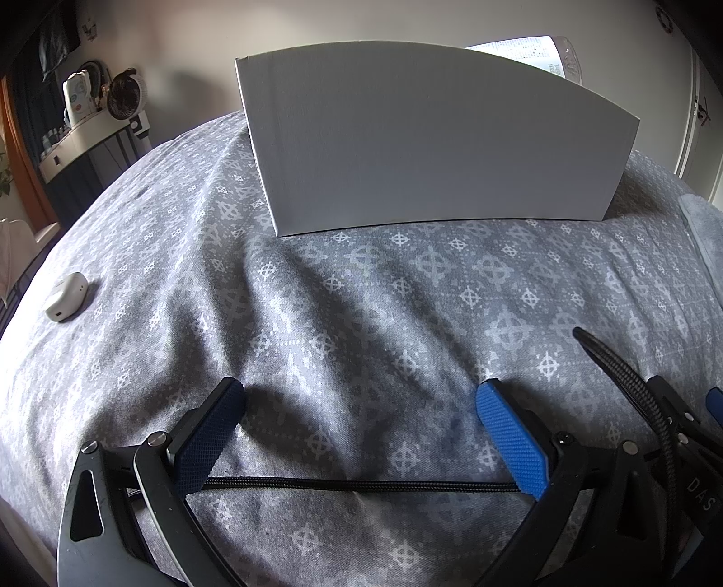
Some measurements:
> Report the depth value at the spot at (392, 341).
4.7 in
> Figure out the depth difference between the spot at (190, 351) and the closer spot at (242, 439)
0.8 in
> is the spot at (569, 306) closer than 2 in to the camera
No
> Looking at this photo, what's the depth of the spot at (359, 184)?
5.4 in
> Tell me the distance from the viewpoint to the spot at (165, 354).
4.6 in
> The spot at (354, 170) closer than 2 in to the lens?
No
